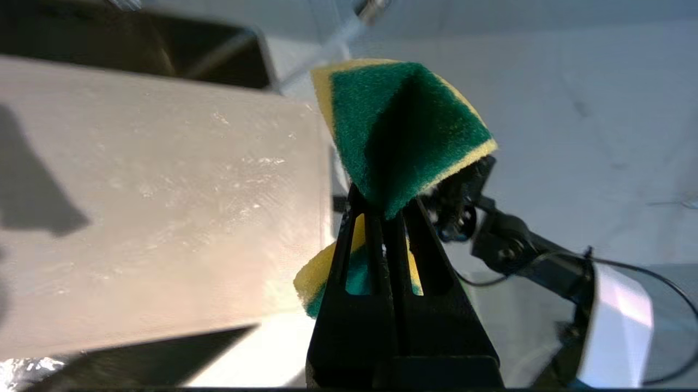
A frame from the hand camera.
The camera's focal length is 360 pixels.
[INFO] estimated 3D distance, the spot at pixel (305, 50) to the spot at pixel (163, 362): 0.515 metres
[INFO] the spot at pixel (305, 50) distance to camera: 0.617 metres
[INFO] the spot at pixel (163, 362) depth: 0.324 metres
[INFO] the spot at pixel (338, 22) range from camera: 0.616 metres
